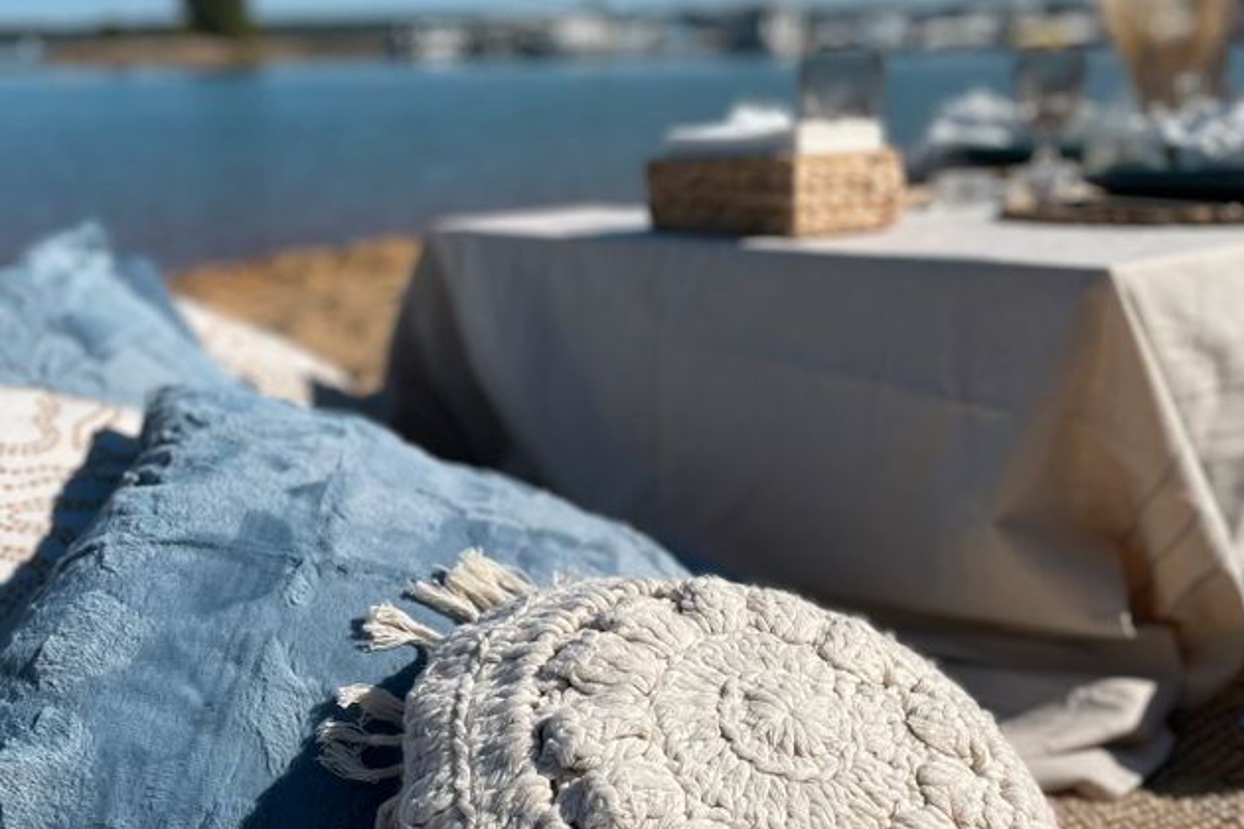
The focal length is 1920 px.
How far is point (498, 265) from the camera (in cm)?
207.1
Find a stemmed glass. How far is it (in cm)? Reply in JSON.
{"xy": [1049, 103], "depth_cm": 211.9}
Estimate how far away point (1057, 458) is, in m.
1.561
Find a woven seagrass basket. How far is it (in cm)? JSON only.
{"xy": [777, 192], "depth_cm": 176.4}
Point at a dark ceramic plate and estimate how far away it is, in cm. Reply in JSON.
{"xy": [1215, 182], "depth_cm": 180.3}
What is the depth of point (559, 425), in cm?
202.6
